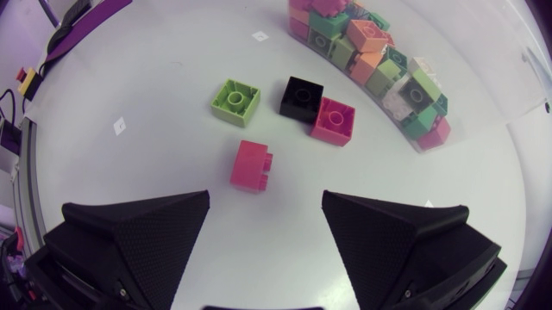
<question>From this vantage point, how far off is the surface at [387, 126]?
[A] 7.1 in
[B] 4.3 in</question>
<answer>[A] 7.1 in</answer>
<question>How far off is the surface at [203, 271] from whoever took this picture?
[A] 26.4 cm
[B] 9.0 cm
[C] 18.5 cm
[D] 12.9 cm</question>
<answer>[D] 12.9 cm</answer>
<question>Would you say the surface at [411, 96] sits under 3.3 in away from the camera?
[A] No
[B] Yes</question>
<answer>[A] No</answer>
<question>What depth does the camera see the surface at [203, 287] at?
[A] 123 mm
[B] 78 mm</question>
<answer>[A] 123 mm</answer>
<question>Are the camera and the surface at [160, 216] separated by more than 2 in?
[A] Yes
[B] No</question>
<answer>[A] Yes</answer>
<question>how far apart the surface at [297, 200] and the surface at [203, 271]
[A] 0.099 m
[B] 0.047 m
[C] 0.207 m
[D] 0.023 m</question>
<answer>[A] 0.099 m</answer>
